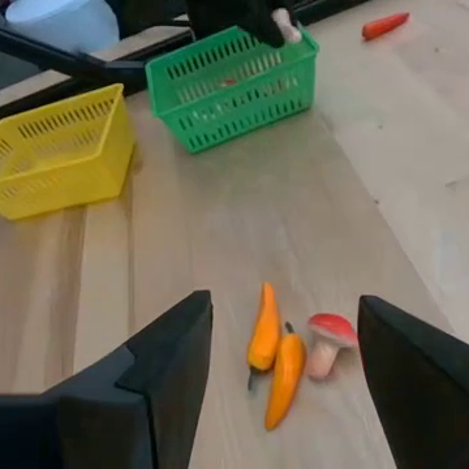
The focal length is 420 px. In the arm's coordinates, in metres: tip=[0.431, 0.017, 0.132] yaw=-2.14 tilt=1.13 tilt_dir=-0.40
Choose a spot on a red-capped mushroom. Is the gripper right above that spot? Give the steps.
Red-capped mushroom: at (332, 330)
Where the gripper would land: (367, 455)
Offset right in the image: about -0.005 m
Offset up in the image: about 0.055 m
Image right, in the arm's axes = (cos(yaw), sin(yaw)) = (cos(-2.14), sin(-2.14)) = (-0.539, -0.842)
Image up, in the arm's axes = (-sin(yaw), cos(yaw)) = (0.842, -0.539)
Move = offset right * image right + offset up * image up = -0.005 * (-0.539, -0.842) + 0.055 * (0.842, -0.539) = (0.049, -0.025) m
Goal = tip + move = (0.431, 0.017) + (0.049, -0.025) = (0.480, -0.008) m
Distance to move = sqrt(0.049^2 + (-0.025)^2) = 0.055 m
Lined up (within 0.02 m)? 0.055 >= 0.02, so no
